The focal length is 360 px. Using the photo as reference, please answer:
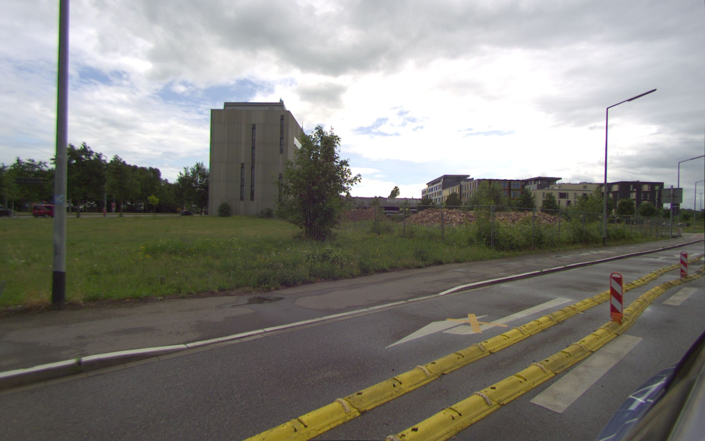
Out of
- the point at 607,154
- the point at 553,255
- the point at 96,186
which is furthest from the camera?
the point at 96,186

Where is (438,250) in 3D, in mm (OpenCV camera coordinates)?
(3566, 1284, 14331)

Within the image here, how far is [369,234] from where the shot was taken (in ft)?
76.6

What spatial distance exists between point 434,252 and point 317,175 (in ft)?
21.8

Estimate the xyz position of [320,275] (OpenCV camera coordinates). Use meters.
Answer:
(-0.64, 1.32, 8.44)

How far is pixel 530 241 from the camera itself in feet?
54.4

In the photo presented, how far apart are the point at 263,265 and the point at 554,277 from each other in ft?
25.7

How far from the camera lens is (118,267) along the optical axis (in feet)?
25.3

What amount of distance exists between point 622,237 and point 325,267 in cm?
2645

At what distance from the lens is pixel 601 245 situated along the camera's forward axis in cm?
2140

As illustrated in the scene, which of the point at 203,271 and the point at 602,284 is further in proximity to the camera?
the point at 602,284

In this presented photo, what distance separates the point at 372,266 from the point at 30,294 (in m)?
6.66

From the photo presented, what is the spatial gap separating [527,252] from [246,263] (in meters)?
12.2

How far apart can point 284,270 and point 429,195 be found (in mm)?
73062

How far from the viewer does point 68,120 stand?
207 inches

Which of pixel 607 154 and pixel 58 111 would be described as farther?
pixel 607 154

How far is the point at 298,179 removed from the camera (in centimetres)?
1590

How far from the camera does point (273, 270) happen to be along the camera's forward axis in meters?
8.42

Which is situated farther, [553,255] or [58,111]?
[553,255]

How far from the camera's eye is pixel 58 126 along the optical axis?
5137 millimetres

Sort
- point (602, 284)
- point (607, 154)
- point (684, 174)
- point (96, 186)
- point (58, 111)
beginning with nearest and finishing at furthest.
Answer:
1. point (58, 111)
2. point (602, 284)
3. point (607, 154)
4. point (684, 174)
5. point (96, 186)

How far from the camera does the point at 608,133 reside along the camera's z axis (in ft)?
73.7

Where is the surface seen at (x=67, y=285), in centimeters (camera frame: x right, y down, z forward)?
(-466, 110, 607)
